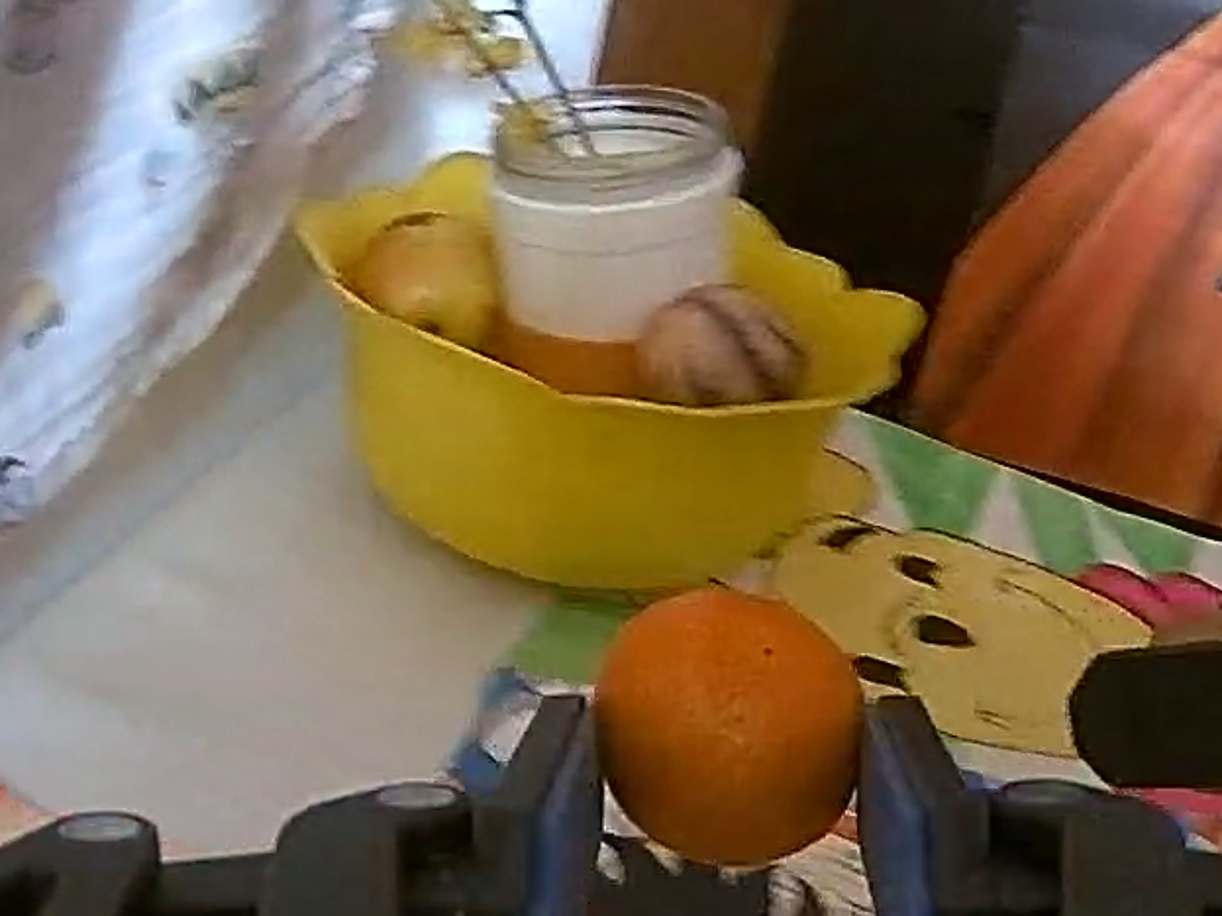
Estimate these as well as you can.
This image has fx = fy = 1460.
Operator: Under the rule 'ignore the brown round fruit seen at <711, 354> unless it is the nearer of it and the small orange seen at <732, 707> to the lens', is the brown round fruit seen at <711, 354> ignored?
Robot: yes
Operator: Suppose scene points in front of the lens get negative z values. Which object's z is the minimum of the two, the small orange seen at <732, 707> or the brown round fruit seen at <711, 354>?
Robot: the brown round fruit
